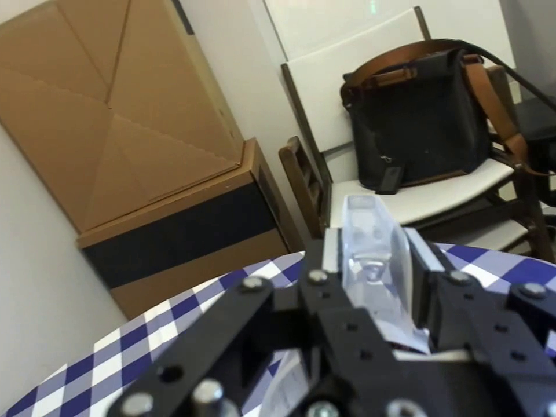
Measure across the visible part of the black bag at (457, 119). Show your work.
Physical size ≈ 34.1 cm
Edges: (445, 39), (466, 173)
Size in the image = √((466 − 445)² + (173 − 39)²) = 136 px
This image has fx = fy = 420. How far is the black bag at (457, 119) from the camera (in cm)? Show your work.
Distance from the camera = focal length × physical size / size in the image = 420 × 34.1 / 136 = 105.3 cm
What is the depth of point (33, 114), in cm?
103.6
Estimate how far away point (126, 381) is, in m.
0.601
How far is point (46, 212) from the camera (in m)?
1.102
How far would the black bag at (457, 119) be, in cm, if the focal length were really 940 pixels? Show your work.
Distance from the camera = focal length × physical size / size in the image = 940 × 34.1 / 136 = 235.7 cm
